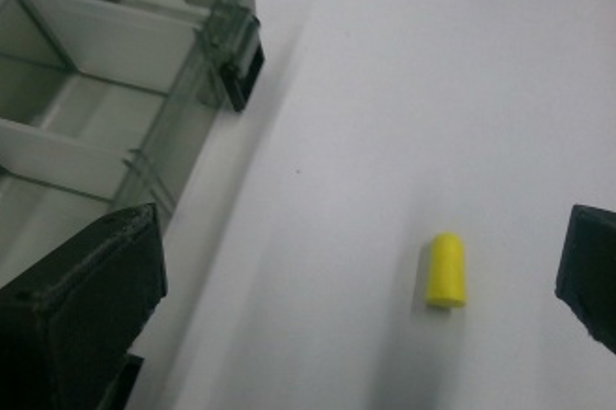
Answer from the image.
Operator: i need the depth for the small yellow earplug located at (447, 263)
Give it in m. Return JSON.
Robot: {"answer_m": 0.133}
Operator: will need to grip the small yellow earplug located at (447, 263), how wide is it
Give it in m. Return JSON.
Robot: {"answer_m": 0.011}
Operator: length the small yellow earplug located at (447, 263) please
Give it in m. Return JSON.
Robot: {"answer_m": 0.025}
